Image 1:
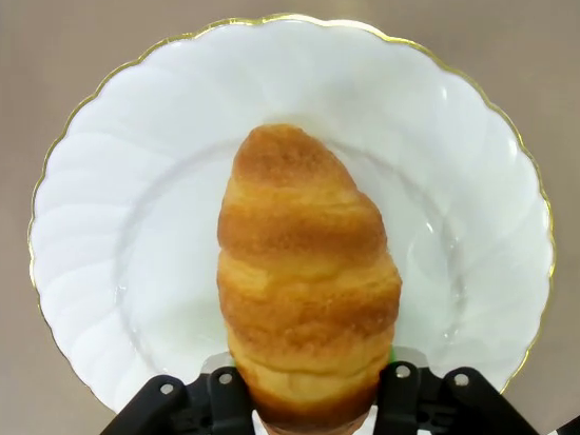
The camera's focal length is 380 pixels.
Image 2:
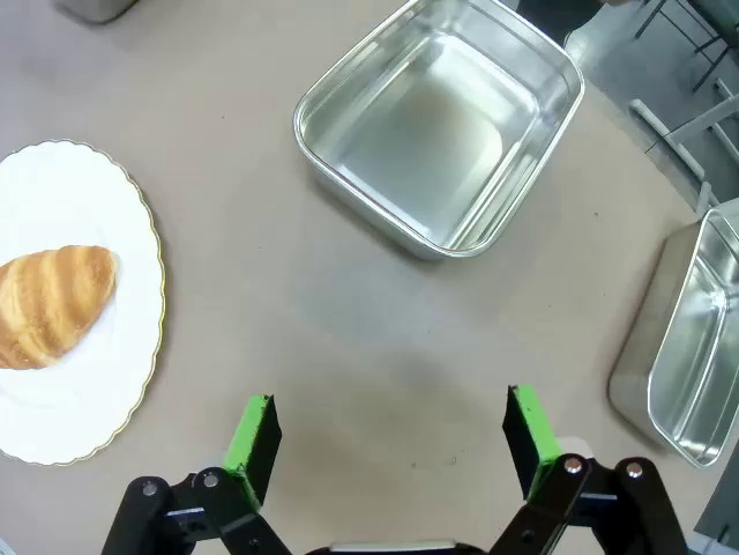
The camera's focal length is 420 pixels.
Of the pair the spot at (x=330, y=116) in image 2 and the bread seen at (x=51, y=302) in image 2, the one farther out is the spot at (x=330, y=116) in image 2.
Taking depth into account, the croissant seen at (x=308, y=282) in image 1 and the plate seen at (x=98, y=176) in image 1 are 0.086m apart.
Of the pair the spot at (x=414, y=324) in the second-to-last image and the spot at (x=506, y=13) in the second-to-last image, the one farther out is the spot at (x=414, y=324) in the second-to-last image.
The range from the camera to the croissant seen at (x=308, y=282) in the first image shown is 0.094m.
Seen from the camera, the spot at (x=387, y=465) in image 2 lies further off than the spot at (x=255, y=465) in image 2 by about 0.134m.
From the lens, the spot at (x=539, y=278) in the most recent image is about 0.272m away.
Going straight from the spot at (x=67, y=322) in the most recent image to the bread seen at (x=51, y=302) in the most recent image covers 0.015m.
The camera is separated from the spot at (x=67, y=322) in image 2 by 0.197m.
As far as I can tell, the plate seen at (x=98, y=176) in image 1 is 0.125m from the camera.
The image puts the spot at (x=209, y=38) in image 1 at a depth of 0.105m.
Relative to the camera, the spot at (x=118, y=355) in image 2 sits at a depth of 0.217m.
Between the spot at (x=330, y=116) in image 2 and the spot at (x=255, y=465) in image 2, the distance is 0.207m.
